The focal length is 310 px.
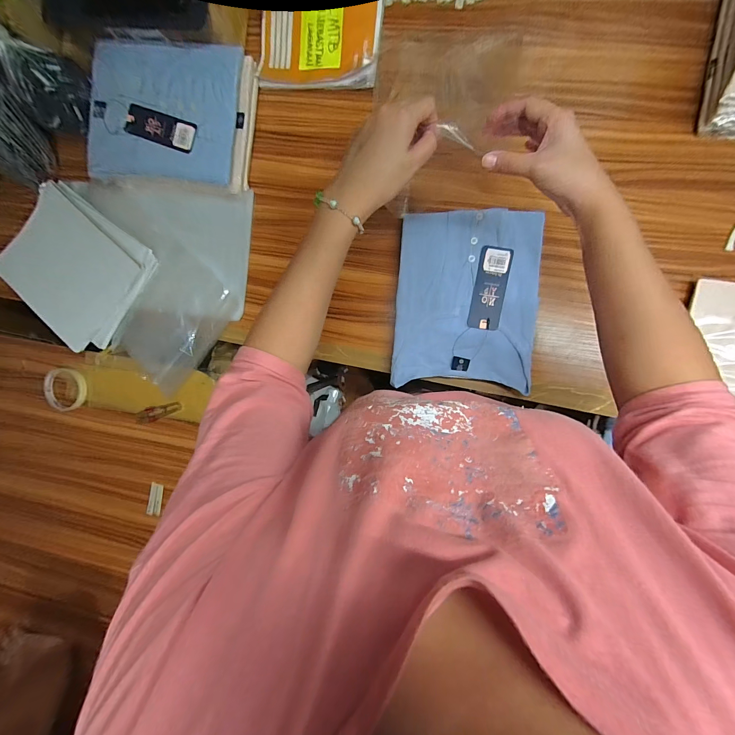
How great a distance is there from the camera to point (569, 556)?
0.552ft

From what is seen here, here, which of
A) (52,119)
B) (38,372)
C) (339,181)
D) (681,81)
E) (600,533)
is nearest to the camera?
(600,533)

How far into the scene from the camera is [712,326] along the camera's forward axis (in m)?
0.440

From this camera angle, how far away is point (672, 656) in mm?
130

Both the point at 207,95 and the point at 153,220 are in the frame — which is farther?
the point at 153,220

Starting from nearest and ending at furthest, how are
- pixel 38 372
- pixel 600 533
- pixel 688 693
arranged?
pixel 688 693, pixel 600 533, pixel 38 372

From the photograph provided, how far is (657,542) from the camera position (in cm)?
16.9

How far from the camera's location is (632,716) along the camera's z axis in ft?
0.370

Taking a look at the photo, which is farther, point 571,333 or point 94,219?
point 94,219

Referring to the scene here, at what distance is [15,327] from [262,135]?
1136mm

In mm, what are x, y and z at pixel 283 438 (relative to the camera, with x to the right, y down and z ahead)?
(-73, 62, 274)

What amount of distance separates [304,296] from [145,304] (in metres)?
0.435

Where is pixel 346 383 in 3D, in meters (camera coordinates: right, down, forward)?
(-0.098, 0.073, 1.469)

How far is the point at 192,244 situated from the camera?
0.582 m

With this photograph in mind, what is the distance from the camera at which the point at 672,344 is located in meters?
0.280

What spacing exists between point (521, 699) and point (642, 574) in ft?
0.293

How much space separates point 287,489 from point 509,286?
42.2cm

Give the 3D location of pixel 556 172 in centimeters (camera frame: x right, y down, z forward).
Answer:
(18.0, -18.6, 30.0)

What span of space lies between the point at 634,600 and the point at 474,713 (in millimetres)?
92

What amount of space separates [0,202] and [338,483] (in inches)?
38.45

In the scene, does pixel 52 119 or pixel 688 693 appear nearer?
pixel 688 693

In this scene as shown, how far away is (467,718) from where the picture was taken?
118 mm

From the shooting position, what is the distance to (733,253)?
17.64 inches
